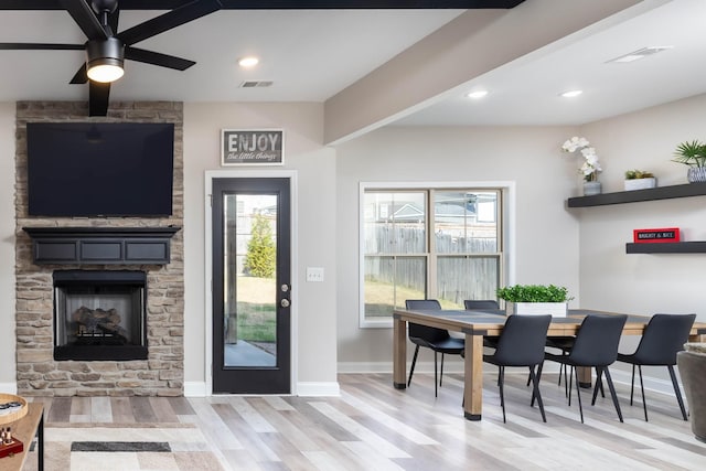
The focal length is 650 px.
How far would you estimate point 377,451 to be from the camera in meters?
4.20

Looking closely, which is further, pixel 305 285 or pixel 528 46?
pixel 305 285

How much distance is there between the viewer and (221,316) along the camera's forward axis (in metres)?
5.95

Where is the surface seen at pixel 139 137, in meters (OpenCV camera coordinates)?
(-1.92, -0.88, 5.84)

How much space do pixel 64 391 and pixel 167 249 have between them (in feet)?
5.08

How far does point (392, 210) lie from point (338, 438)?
10.8ft

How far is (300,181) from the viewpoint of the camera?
6.03 meters

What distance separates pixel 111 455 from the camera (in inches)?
161

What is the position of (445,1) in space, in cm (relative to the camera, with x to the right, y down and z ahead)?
(44, -113, 315)

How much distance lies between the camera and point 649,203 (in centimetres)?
627

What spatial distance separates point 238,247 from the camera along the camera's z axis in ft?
19.7

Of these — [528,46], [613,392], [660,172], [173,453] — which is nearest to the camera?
[528,46]

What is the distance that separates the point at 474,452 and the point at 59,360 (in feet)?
12.4

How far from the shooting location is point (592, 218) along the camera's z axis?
23.0ft

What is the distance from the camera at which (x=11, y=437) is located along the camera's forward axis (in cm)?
281

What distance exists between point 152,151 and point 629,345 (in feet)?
16.3

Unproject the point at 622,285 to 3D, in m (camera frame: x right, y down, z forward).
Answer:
(2.73, 0.50, 6.60)

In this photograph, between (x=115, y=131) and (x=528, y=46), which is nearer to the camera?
(x=528, y=46)

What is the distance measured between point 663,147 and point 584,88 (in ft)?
3.99

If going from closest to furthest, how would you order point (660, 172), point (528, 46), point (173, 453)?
point (528, 46) < point (173, 453) < point (660, 172)

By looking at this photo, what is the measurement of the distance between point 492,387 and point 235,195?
3073 mm

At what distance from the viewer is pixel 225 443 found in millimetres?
4375

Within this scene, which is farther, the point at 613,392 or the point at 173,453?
the point at 613,392
